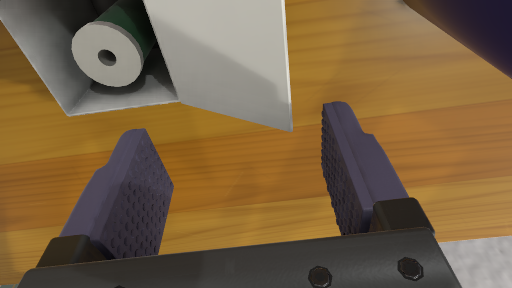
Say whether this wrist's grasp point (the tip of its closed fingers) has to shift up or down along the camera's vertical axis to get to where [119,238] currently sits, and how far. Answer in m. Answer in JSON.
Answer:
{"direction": "down", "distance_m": 0.028}

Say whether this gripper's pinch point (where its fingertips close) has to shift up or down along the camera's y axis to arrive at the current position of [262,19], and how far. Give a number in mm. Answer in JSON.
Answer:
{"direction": "up", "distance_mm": 36}

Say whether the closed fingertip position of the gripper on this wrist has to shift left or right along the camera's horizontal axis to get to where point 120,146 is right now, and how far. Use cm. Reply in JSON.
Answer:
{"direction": "left", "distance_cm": 4.5}

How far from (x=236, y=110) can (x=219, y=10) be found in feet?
0.12

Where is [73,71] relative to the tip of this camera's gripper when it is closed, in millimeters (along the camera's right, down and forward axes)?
(-79, -36, 5)

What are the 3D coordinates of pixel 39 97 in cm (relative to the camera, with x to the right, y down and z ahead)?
(-14.8, -3.2, 19.8)

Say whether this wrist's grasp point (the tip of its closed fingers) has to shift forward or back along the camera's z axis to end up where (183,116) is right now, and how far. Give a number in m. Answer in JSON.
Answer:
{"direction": "forward", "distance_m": 0.081}

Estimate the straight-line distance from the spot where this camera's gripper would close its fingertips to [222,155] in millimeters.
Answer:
110

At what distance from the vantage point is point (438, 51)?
18.5 centimetres

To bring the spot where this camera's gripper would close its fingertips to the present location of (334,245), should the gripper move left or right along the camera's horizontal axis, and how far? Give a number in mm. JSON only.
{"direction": "right", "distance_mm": 24}

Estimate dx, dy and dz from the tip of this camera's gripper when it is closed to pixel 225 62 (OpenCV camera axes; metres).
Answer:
(-0.003, -0.029, -0.035)

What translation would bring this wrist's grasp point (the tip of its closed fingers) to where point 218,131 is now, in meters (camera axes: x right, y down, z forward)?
(-0.021, -0.012, 0.091)

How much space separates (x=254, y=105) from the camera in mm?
102

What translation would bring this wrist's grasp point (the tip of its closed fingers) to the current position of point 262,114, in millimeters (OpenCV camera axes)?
(9, -13, -28)

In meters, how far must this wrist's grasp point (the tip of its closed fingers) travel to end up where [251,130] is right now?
0.09

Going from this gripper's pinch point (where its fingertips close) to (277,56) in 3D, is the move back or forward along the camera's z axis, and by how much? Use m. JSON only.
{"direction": "back", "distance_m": 0.047}

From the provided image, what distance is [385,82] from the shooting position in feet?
0.65

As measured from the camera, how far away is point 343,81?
19.7 centimetres

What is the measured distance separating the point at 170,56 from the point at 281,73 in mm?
47

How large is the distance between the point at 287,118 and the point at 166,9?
5.4cm
